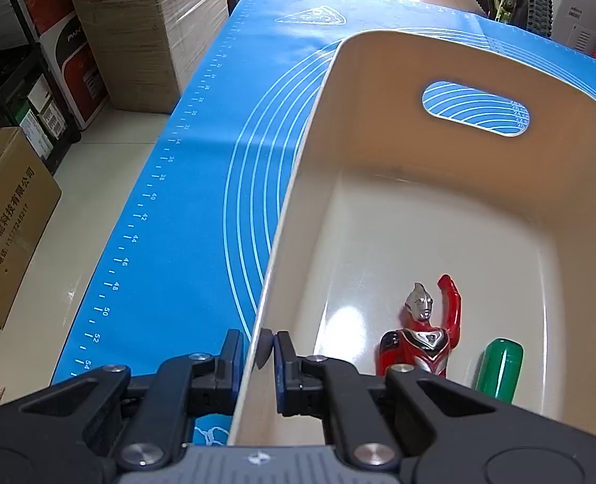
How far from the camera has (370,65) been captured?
0.231 meters

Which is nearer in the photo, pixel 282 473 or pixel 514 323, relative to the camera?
pixel 282 473

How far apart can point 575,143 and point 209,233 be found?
271 mm

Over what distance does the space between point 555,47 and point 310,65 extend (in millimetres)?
406

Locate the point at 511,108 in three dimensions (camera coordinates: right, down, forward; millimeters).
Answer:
(232, -142, 362)

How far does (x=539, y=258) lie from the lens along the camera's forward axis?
0.863 feet

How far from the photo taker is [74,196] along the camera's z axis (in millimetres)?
847

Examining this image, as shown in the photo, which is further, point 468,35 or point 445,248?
point 468,35

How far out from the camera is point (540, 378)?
0.220 meters

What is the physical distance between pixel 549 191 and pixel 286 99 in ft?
0.795

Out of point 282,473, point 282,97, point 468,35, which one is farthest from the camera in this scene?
point 468,35

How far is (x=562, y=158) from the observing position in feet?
0.775

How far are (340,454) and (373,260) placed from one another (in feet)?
0.676

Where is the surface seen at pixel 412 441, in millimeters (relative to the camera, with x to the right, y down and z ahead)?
(24, 41, 71)

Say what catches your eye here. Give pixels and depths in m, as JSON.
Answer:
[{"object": "blue silicone mat", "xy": [196, 174], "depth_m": 0.299}, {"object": "green cylinder", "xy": [500, 371], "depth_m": 0.207}]

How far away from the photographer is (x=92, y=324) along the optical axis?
23.3 centimetres

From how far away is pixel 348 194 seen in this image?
0.936ft

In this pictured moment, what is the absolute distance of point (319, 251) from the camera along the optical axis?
0.254 meters
